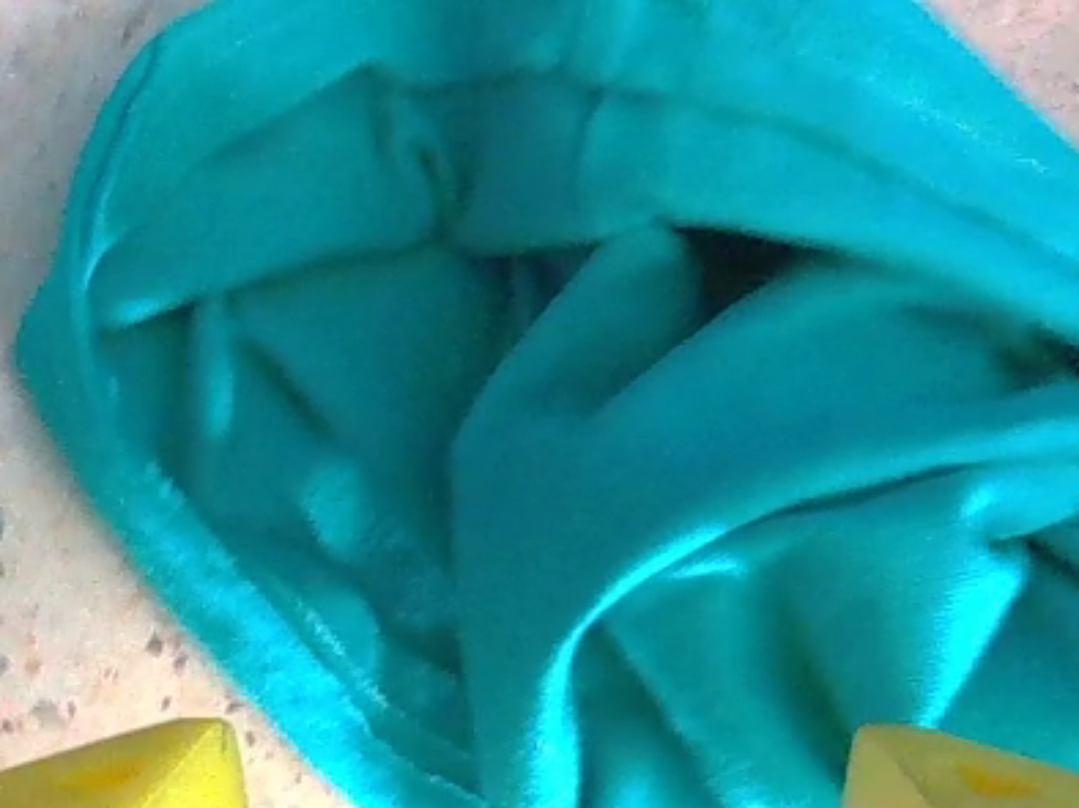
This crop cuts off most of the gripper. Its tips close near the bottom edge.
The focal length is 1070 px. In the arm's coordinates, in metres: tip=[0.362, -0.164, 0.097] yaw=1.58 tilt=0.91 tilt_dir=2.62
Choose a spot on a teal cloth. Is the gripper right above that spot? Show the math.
Teal cloth: at (592, 354)
Spot straight below the gripper: (250, 738)
Offset right in the picture: about 0.038 m
Offset up in the picture: about 0.057 m
Picture right, in the arm's axes = (cos(yaw), sin(yaw)) = (cos(1.58), sin(1.58)) = (-0.009, 1.000)
Picture up, in the arm's axes = (-sin(yaw), cos(yaw)) = (-1.000, -0.009)
Move = offset right * picture right + offset up * picture up = 0.038 * (-0.009, 1.000) + 0.057 * (-1.000, -0.009) = (-0.057, 0.037) m
Target = tip + move = (0.362, -0.164) + (-0.057, 0.037) = (0.305, -0.127) m
Length of the move = sqrt((-0.057)^2 + 0.037^2) = 0.068 m
Lined up (within 0.02 m)? 0.068 >= 0.02, so no
